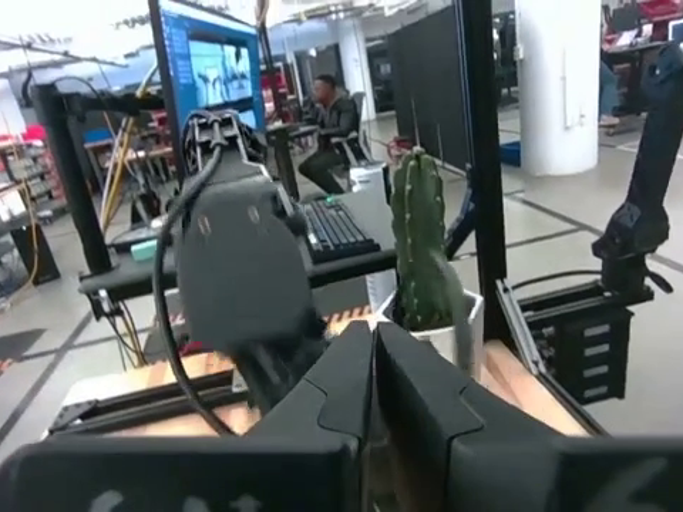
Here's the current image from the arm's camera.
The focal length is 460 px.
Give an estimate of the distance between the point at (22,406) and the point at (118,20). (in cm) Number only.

335.2

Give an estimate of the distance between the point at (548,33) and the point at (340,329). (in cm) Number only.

386.7

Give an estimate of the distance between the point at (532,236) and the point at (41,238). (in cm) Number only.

393.0

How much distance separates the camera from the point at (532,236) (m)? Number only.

3.163

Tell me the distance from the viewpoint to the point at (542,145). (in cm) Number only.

416.9

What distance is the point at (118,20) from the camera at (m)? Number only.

4.007

